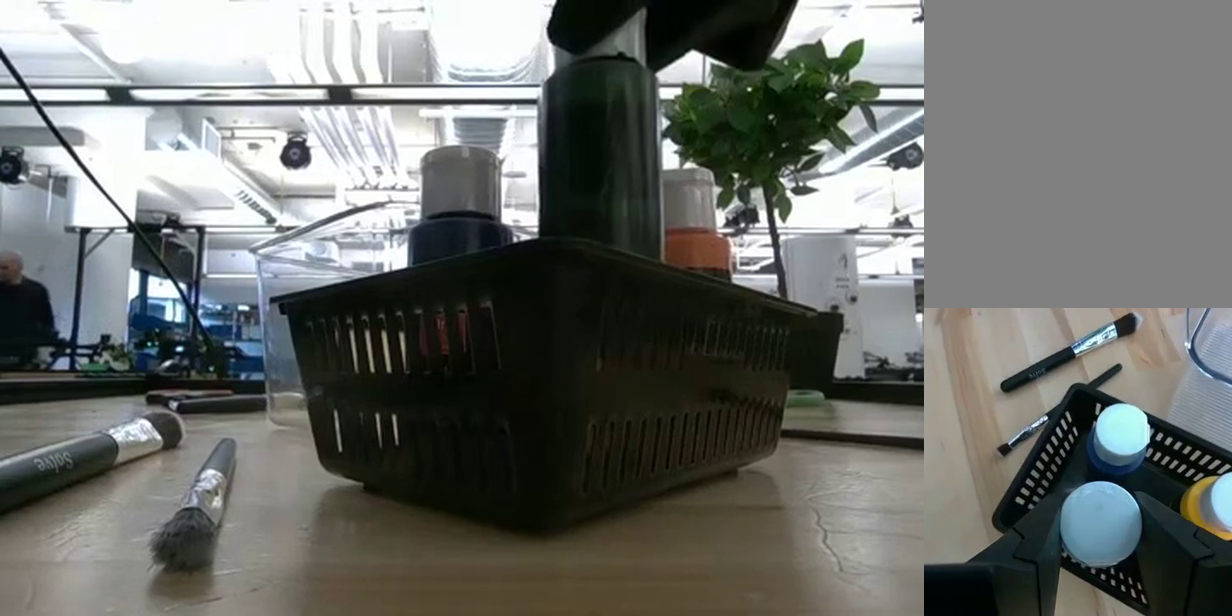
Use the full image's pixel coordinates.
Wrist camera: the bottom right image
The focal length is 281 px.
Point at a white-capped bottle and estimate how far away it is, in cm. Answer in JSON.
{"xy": [1100, 523], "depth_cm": 9.0}
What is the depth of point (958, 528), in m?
0.225
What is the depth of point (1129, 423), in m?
0.135
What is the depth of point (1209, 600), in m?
0.054
